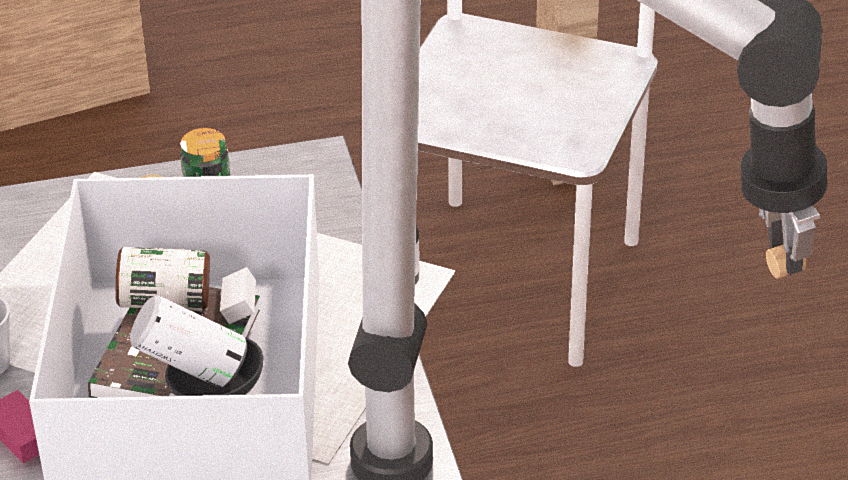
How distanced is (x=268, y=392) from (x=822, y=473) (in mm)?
1434

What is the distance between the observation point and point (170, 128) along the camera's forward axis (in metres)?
4.33

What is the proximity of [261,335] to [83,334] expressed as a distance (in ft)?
0.74

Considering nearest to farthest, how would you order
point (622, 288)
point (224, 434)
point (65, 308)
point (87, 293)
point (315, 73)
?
point (224, 434) < point (65, 308) < point (87, 293) < point (622, 288) < point (315, 73)

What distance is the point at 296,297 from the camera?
2.55m

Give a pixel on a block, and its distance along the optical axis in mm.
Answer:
(18, 426), 2342 mm

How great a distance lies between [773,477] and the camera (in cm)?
350.2

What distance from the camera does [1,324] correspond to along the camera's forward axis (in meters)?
2.40

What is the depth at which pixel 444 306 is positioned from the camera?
3867 millimetres

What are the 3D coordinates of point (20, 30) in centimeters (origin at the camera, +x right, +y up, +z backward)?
(-85.8, 44.5, -420.1)

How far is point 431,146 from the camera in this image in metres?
3.52

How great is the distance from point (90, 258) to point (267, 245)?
0.755ft

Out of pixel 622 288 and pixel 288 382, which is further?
pixel 622 288

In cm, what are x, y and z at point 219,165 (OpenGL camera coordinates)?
(-26.9, 9.8, -259.5)

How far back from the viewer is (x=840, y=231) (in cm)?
403.1

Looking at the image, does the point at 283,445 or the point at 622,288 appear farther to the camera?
the point at 622,288

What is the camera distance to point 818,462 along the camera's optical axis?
138.94 inches

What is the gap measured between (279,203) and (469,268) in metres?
1.49
